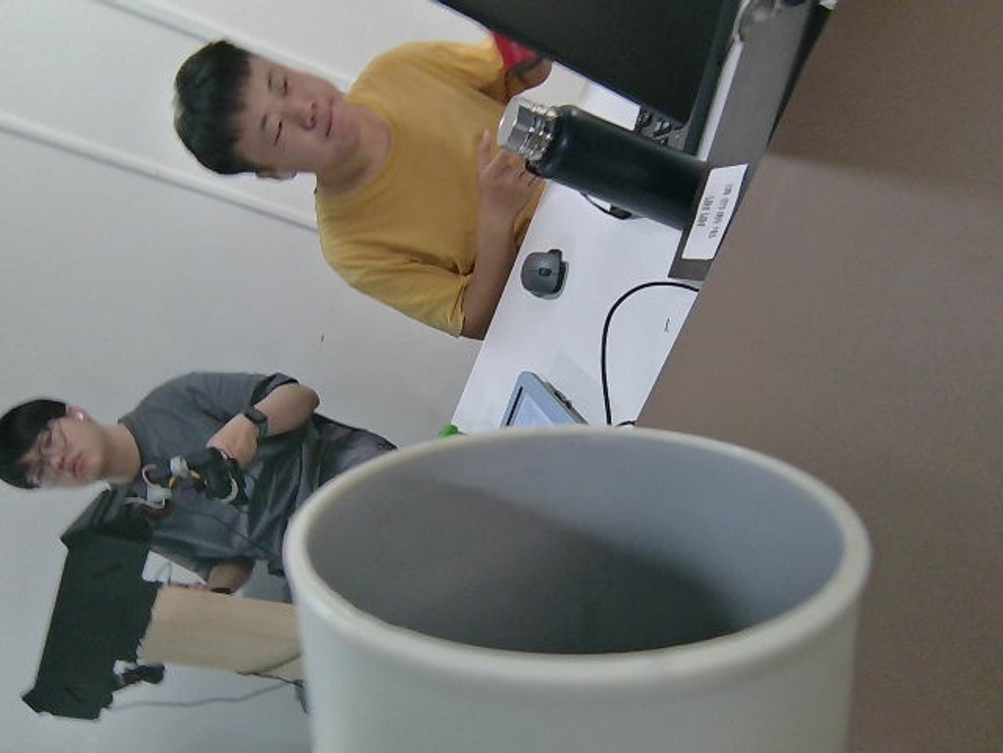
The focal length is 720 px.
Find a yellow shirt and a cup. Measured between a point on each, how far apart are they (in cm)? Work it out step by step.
Yellow shirt: at (398, 234), depth: about 136.3 cm
Cup: at (575, 589), depth: about 15.0 cm
Difference in the image plane: about 37.3 cm
Depth difference = 136.3 - 15.0 = 121.3 cm
Straight-line distance = sqrt(difference in the image plane^2 + depth difference^2) = sqrt(37.3^2 + 121.3^2) = 126.9 cm
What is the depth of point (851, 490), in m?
0.368
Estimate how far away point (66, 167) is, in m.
2.063
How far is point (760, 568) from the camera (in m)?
0.128
